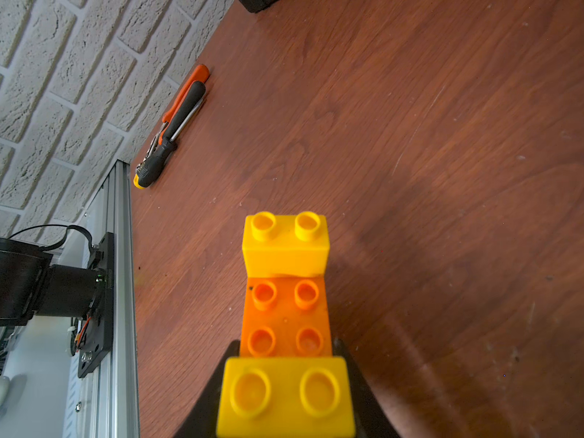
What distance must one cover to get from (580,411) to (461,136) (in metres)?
0.105

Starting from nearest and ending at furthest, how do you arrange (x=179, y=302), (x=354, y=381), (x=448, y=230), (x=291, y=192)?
(x=354, y=381) → (x=448, y=230) → (x=291, y=192) → (x=179, y=302)

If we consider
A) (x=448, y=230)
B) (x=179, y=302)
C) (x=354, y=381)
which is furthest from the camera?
(x=179, y=302)

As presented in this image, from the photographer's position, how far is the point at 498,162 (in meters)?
0.110

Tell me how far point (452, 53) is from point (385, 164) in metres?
0.069

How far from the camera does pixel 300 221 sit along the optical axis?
0.282 feet

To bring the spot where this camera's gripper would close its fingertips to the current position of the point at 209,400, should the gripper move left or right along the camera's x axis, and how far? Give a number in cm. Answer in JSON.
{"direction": "left", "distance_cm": 2.2}

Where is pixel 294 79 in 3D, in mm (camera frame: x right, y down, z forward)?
(2, -119, 222)

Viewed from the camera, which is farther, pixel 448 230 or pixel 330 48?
pixel 330 48

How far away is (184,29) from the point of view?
17.57 inches

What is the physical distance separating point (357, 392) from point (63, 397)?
17.38 inches

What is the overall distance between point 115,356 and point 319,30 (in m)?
0.380

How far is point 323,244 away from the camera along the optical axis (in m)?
0.084

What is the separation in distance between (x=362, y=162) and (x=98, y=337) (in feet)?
1.144

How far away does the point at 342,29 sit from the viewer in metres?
0.204

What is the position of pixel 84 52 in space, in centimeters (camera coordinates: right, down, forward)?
(-34.8, -26.1, 40.2)

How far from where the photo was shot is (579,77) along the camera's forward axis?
0.102 metres

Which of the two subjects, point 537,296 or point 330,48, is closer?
point 537,296

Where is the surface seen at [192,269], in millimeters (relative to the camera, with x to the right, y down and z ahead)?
(-96, 44, 234)

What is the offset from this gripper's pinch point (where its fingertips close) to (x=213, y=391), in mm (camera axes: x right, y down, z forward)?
(-22, -4, -26)

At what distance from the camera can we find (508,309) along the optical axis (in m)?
0.096

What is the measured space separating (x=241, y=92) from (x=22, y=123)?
0.426 m

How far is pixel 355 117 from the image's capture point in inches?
6.57

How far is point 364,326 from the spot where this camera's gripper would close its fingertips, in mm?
48

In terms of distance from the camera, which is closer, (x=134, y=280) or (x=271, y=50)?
(x=271, y=50)

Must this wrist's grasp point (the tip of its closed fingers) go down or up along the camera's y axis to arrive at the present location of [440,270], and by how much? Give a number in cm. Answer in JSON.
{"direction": "up", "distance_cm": 2.7}

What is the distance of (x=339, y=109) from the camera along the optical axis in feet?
0.585
